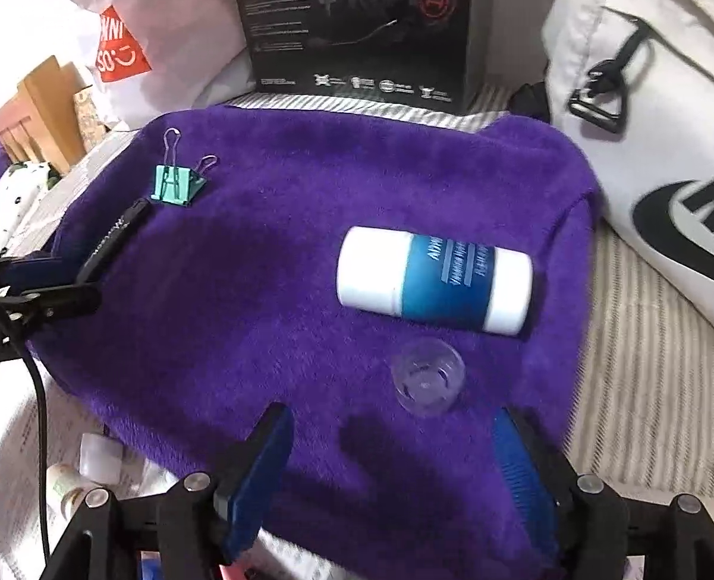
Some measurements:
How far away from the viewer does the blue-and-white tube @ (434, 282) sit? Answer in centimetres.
13.7 cm
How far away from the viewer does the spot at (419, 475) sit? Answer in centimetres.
12.5 cm
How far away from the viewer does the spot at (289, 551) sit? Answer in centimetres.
11.7 cm
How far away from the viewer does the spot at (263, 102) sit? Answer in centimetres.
32.3 cm
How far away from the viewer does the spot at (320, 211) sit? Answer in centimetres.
20.9 cm
